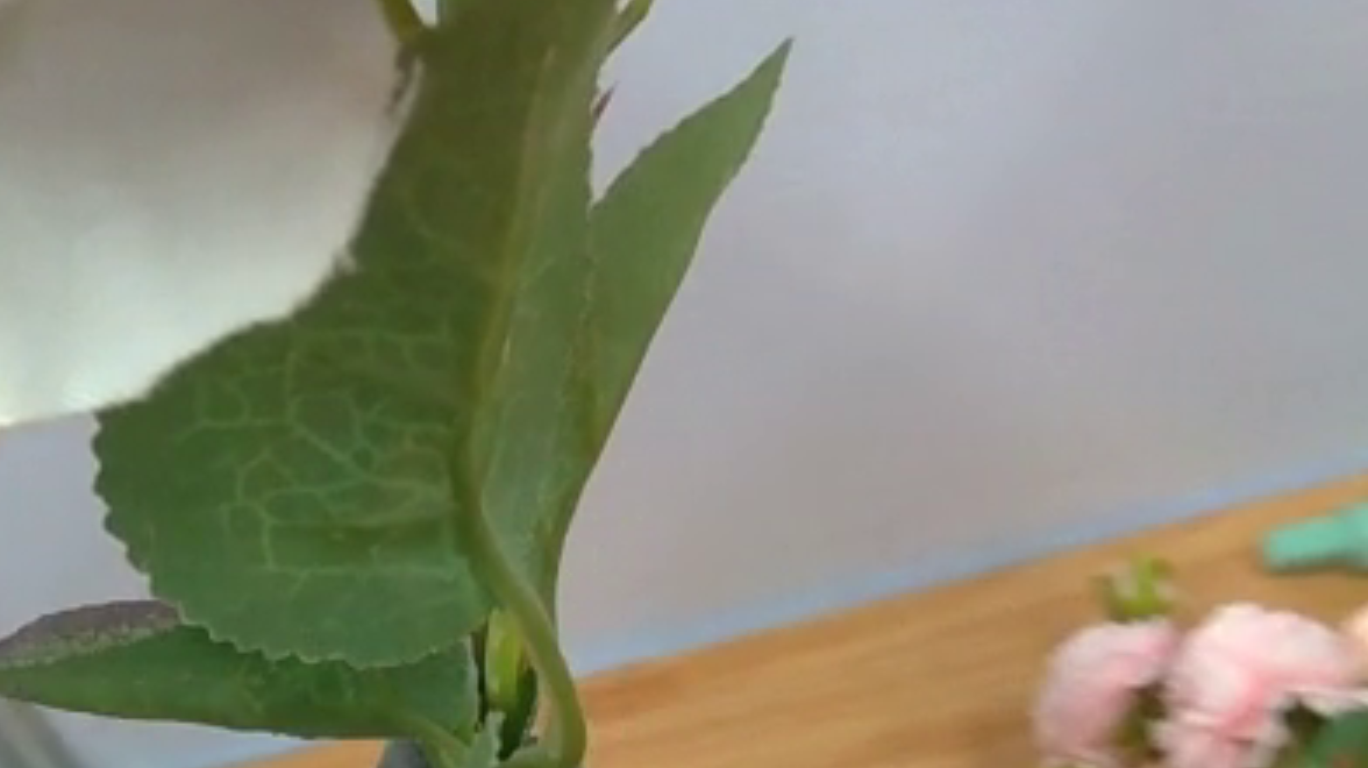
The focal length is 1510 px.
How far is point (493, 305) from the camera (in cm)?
9.0
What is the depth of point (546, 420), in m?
0.10
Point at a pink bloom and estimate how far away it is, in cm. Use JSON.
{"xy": [1104, 668], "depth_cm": 58.8}
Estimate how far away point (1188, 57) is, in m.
0.59
